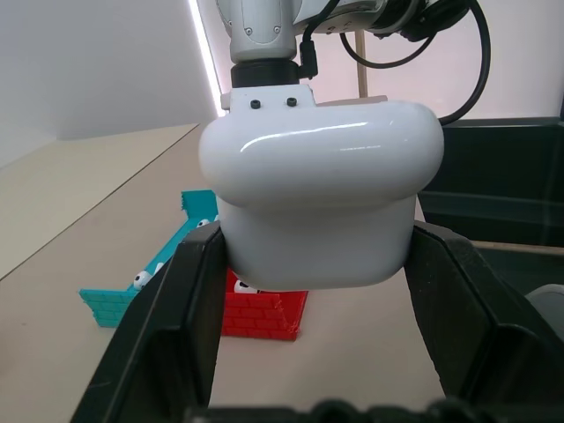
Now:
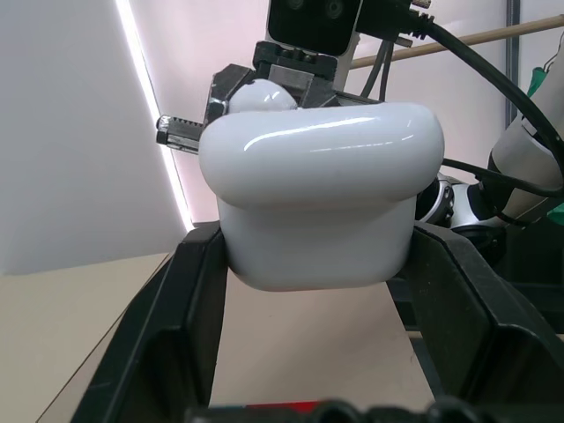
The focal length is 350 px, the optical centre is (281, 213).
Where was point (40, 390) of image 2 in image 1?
[83, 198]
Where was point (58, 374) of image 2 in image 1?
[98, 190]
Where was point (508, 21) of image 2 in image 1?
out of view
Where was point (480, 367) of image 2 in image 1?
on the gripper
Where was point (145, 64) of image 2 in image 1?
out of view
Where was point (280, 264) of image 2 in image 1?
moved
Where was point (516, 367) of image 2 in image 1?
on the gripper
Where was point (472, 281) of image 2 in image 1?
on the gripper
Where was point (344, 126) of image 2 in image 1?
moved
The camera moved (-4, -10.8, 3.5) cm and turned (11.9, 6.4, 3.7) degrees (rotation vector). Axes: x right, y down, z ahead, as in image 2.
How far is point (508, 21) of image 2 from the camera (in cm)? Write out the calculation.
Same point in image 1: out of view, so can't triangulate
Depth ≈ 104.2 cm
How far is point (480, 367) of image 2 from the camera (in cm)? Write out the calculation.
Same point in image 1: it moves with the camera, so can't triangulate
Depth ≈ 6.3 cm
